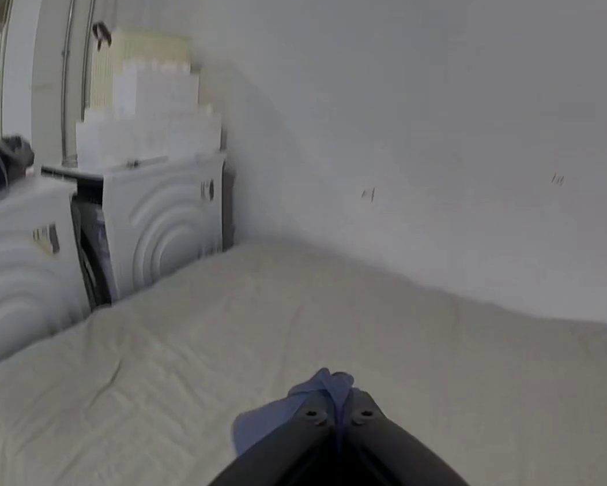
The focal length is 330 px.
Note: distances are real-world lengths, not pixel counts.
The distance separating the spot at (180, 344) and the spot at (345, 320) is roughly forty-three centimetres.
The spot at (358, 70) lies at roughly one hundred five centimetres from the camera.
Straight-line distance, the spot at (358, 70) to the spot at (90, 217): one hundred two centimetres.
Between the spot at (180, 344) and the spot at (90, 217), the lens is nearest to the spot at (180, 344).
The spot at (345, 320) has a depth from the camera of eighty-six centimetres.
